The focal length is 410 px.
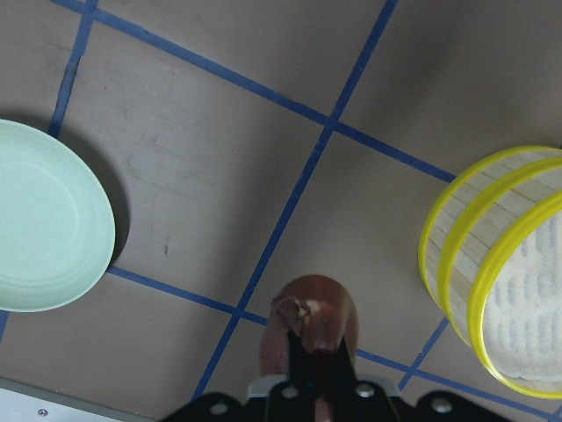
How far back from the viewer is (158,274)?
44.2cm

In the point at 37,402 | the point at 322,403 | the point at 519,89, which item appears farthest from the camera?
the point at 37,402

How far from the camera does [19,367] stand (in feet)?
1.51

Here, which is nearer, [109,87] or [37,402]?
[109,87]

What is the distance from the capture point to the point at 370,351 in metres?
0.50

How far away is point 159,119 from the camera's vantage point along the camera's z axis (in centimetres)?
38.9

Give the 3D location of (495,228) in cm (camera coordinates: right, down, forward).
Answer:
(17.2, 1.5, 33.1)

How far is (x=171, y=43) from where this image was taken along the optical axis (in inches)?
14.51

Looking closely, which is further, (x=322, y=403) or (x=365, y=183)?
(x=365, y=183)

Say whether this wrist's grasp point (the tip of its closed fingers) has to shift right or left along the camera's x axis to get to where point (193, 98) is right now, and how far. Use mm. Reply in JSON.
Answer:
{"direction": "left", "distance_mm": 99}

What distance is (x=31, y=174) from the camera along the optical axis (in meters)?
0.39

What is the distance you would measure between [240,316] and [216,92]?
24.8 cm

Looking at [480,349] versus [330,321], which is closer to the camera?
[330,321]

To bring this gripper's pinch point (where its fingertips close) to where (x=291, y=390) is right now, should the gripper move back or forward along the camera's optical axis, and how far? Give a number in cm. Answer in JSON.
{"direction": "back", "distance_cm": 4.6}

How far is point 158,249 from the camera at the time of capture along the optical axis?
43.3 centimetres

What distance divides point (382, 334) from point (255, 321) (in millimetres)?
156

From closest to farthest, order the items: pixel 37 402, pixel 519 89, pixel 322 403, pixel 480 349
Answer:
pixel 322 403
pixel 480 349
pixel 519 89
pixel 37 402

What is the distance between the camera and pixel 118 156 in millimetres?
398

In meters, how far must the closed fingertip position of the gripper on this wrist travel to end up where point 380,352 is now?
0.38

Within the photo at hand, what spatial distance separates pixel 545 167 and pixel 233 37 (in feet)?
0.99

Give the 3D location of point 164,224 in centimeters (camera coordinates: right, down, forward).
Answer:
(-12.6, 1.5, 42.4)

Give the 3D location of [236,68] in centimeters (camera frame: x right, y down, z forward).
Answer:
(-4.5, -13.3, 38.1)

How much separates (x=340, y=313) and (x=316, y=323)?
0.041 ft

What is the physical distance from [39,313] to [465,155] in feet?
1.61

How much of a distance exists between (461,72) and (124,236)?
0.38m

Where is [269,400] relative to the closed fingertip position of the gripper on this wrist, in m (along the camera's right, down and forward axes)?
(-0.016, -0.007, -0.050)

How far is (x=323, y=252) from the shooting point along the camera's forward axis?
0.45m
